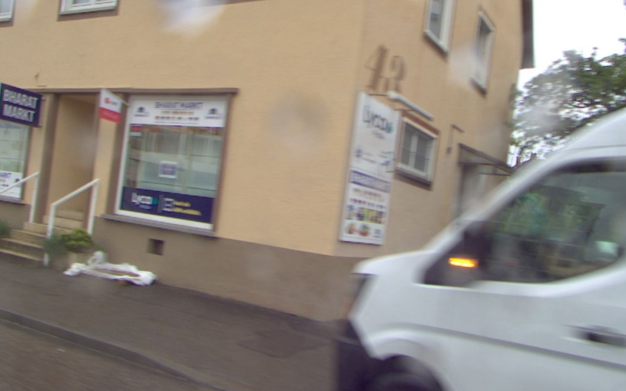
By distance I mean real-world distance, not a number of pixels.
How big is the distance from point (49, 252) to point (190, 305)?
344 cm

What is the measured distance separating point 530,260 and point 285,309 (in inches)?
240

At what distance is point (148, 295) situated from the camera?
9.19 meters

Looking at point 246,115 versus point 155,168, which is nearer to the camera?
point 246,115

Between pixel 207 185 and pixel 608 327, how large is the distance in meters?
8.68

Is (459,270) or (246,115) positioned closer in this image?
(459,270)

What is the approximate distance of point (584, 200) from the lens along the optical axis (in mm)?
3145

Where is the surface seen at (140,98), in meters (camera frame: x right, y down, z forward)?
(-3.30, -1.79, 11.33)

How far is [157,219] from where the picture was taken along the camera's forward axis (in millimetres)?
10750

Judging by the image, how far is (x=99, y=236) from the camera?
37.5ft

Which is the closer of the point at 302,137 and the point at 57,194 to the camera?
the point at 302,137

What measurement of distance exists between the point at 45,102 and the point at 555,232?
12096 millimetres

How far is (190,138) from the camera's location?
10999mm

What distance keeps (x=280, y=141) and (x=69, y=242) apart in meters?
4.60

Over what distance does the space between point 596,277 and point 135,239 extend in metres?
9.28

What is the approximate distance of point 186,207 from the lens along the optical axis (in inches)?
412

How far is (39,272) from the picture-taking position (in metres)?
10.4

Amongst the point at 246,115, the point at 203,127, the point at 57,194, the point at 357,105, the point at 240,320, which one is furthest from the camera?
the point at 57,194

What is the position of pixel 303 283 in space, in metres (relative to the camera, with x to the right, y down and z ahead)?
(-0.15, 1.30, 8.89)

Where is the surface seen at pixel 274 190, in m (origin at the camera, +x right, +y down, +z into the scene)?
(-0.62, -0.07, 9.36)

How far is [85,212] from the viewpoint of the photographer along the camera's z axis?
1165cm

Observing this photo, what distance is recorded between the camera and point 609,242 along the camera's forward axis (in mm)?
3006

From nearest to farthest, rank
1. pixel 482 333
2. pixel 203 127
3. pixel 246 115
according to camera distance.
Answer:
pixel 482 333 < pixel 246 115 < pixel 203 127
